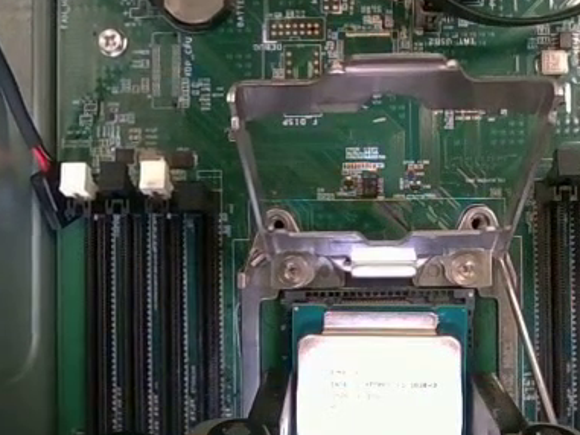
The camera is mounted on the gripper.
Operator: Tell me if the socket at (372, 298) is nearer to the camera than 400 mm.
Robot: Yes
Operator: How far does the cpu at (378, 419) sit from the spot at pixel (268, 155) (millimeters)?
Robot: 76
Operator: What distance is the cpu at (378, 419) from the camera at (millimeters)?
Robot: 141
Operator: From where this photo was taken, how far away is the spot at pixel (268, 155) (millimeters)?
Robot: 170
